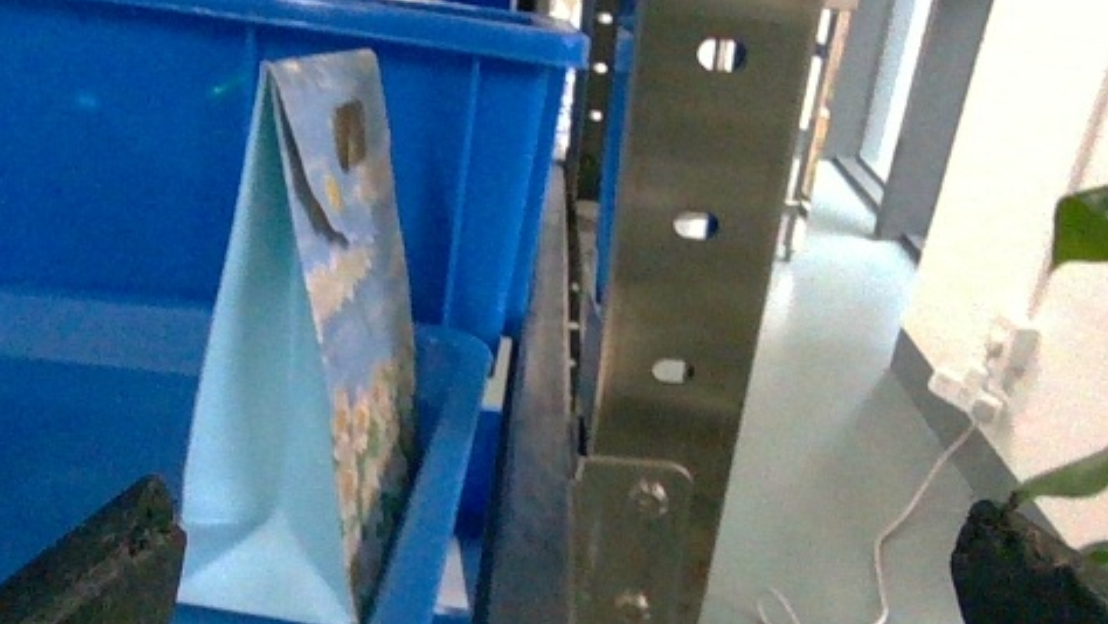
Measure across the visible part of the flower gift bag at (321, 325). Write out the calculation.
True span ~ 18.1 cm
Edges: (273, 618), (367, 53)
Apparent span = sqrt((367 - 273)**2 + (618 - 53)**2) = 573 px
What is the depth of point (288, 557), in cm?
26.8
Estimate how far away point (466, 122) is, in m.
0.42
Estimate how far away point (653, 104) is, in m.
0.26
